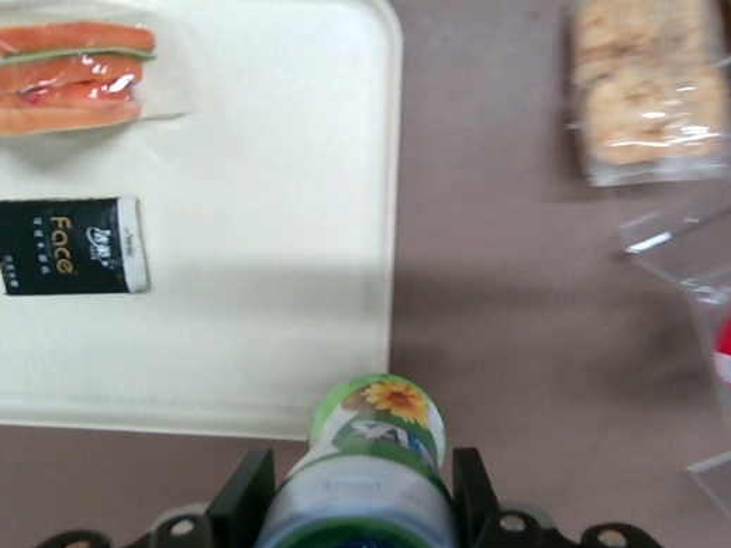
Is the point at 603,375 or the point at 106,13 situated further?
the point at 603,375

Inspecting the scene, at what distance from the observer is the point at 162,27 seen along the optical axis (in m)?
0.306

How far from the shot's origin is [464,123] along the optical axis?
12.01 inches

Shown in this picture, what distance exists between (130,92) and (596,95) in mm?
249

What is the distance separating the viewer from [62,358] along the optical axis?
350 mm

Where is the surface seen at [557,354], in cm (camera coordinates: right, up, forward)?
(11.8, -5.0, 32.6)

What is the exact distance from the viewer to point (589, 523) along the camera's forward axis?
1.137 ft

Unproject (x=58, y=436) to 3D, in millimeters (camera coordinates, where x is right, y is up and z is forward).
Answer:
(-199, -106, 362)

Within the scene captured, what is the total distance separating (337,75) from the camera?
0.304m

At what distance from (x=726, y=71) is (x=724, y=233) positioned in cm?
9.0

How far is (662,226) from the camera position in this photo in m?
0.305

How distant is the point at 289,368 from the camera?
33.8cm

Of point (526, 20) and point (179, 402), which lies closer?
point (526, 20)

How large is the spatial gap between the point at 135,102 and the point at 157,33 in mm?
39

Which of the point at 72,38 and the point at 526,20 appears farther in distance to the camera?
the point at 526,20

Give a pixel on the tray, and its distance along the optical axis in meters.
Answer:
(296, 226), 0.322 meters

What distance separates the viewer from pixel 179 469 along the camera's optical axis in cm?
36.0

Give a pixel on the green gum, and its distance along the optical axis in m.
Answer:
[358, 507], 0.116 m

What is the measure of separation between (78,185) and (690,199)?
0.357 metres
